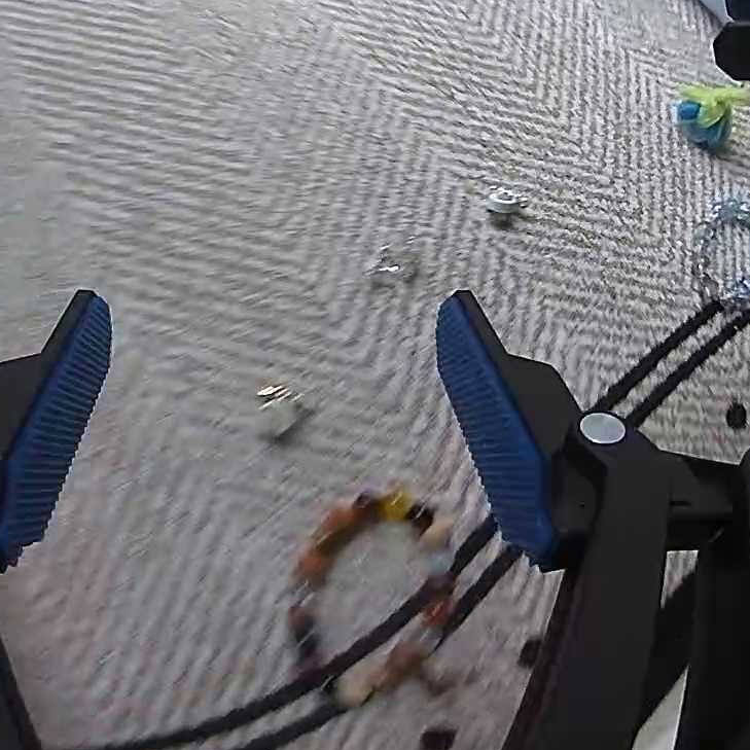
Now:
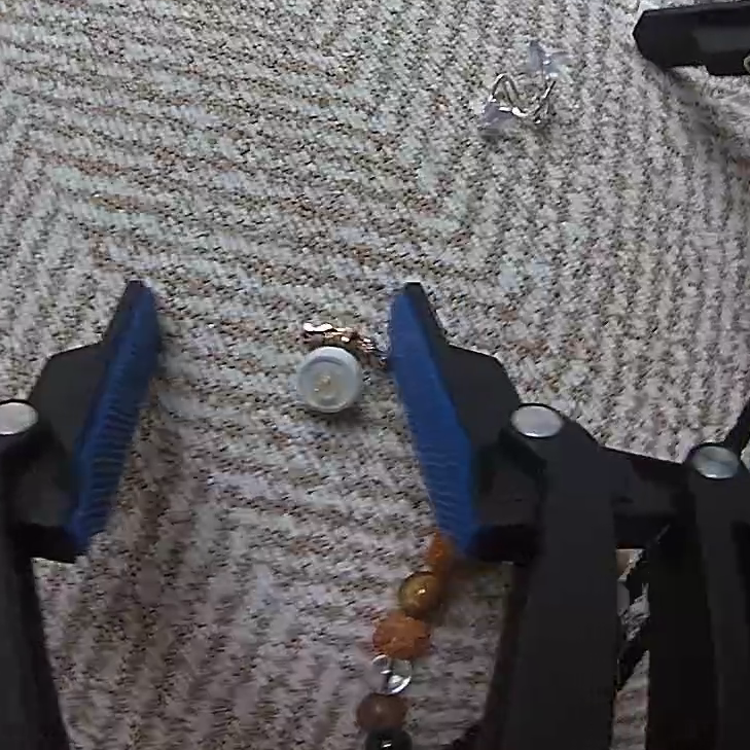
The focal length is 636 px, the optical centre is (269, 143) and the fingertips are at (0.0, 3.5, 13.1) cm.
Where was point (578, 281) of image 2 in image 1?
[424, 371]
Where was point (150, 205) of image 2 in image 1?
[174, 318]
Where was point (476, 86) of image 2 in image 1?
[369, 253]
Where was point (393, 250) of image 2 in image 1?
[311, 349]
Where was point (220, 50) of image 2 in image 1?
[214, 227]
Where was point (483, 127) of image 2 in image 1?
[370, 278]
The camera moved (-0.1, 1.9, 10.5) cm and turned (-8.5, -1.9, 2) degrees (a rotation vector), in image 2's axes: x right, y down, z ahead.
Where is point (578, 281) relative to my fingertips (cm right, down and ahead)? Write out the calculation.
Match in image 1: (424, 371)
Lens distortion: too large to triangulate
Depth ≈ 13.0 cm
Right of the camera ≈ 7.0 cm
Down from the camera ≈ 3.2 cm
From the fingertips = (right, down, depth) - fingertips = (7.0, 3.2, 13.0) - (0.0, 3.5, 13.1) = (7.0, -0.3, -0.1) cm
Would closing now pinch that exact spot? no
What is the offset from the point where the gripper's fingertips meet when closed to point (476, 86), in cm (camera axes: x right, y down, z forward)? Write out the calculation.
Match in image 1: (369, 253)
Lens distortion: small
Corrected for the turn = (369, 253) rotated by (8.5, 1.9, -2) degrees = (391, 154)
Disparity in x = 391 - 476 = -85 px
Pixels from centre = 391 - 269 = 122 px
Depth = (focal length × move right - pixels from centre × move ahead) / disparity = (636 × (-0.1) - 122 × 10.5) / (-85) = (-63.6 - 1281) / (-85) = -1344.6 / (-85) = 15.8 cm
Right of the camera ≈ 5.4 cm
Down from the camera ≈ -1.5 cm
From the fingertips = (right, down, depth) - fingertips = (5.4, -1.5, 15.8) - (0.0, 3.5, 13.1) = (5.4, -5.0, 2.7) cm
Would closing now pinch that exact spot? no
